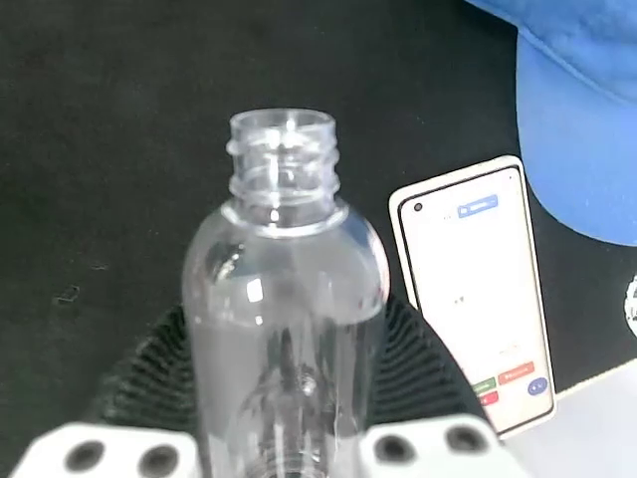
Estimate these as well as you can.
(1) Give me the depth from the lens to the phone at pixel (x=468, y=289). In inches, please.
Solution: 9.6 inches
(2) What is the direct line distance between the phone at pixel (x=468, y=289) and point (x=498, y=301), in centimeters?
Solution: 2.0 centimeters
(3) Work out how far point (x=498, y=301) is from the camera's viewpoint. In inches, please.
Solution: 9.8 inches
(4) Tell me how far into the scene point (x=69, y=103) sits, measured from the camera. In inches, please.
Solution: 7.5 inches
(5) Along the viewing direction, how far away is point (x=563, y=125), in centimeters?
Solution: 22.6 centimeters
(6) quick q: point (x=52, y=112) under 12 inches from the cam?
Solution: yes
